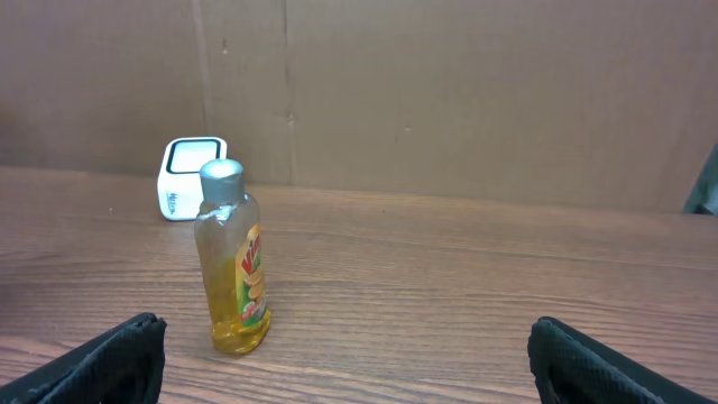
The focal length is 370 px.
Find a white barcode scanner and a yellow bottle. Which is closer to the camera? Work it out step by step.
White barcode scanner: pixel (191, 152), depth: about 54.6 cm
Yellow bottle: pixel (228, 239), depth: about 27.5 cm
Compare the depths: 27.5 < 54.6
Closer to the camera: yellow bottle
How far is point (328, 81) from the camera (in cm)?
56.8
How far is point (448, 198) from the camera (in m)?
0.62
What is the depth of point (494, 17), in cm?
50.4
